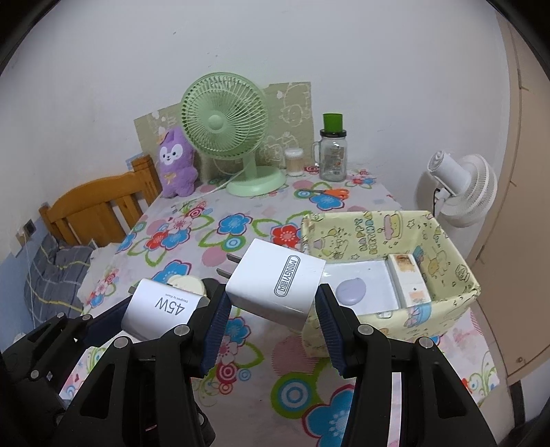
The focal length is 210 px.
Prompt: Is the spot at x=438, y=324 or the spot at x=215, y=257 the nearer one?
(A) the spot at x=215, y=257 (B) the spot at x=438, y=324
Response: B

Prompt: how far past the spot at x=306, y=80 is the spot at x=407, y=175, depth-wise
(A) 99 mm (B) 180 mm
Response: B

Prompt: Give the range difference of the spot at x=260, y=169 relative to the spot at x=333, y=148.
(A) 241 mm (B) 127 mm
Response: B

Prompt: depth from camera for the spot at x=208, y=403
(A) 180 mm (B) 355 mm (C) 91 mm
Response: A

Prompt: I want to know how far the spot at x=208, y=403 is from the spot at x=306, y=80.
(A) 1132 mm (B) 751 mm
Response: B

